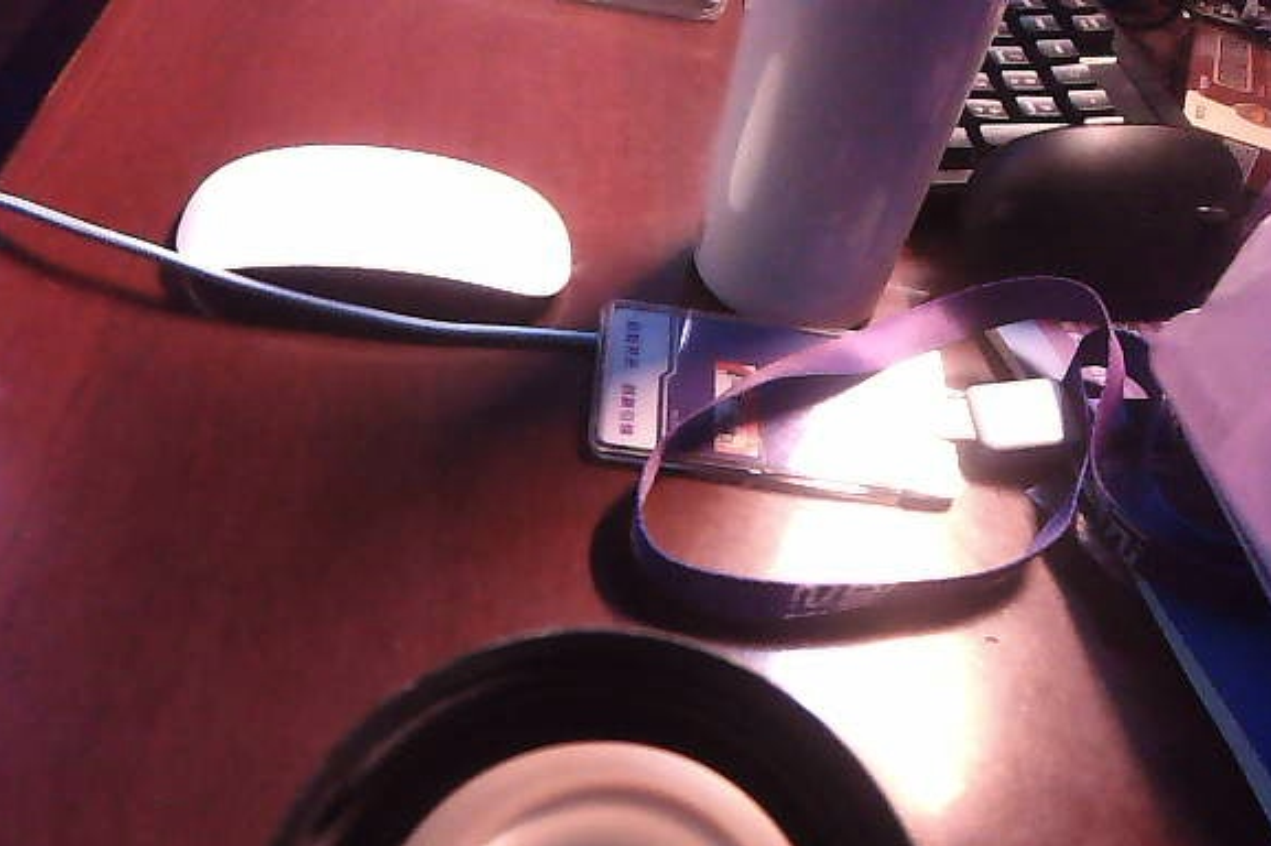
What would a ruler say the white mouse at pixel [373, 219] is, lengthwise? Report lengths in m. Return JSON. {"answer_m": 0.114}
What distance separates the white mouse at pixel [373, 219] from the camera? Report lengths in m. Return JSON. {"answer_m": 0.296}
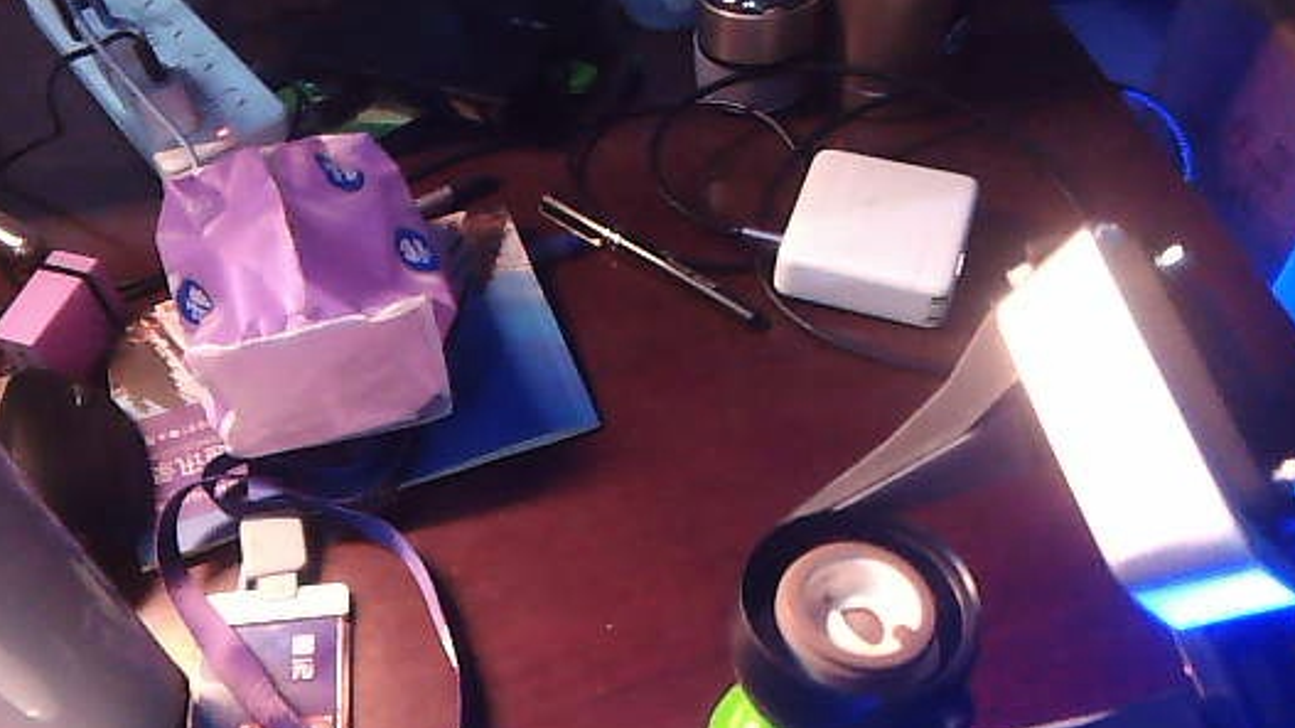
What distance separates the cap at pixel [858, 621] from the camera? Report lengths in m. Return JSON. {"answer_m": 0.298}
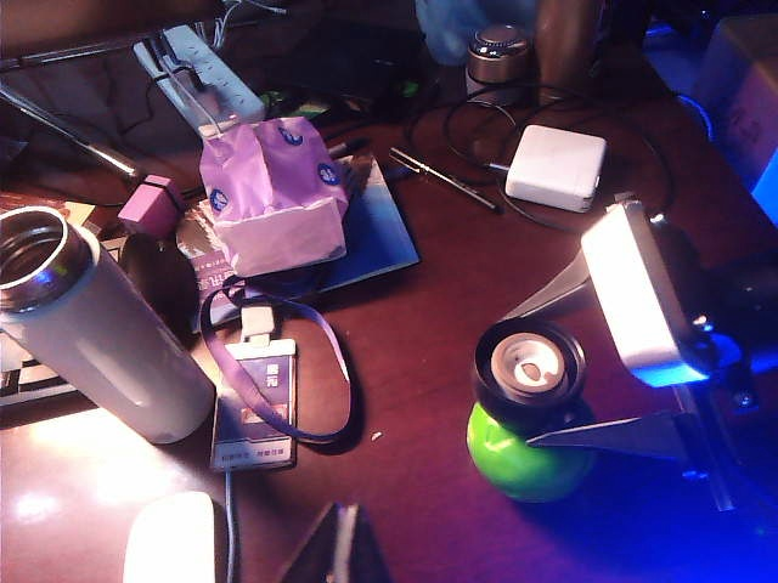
What distance separates the purple lanyard at pixel [255, 408] from the camera? Report lengths in m. Return JSON. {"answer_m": 0.421}
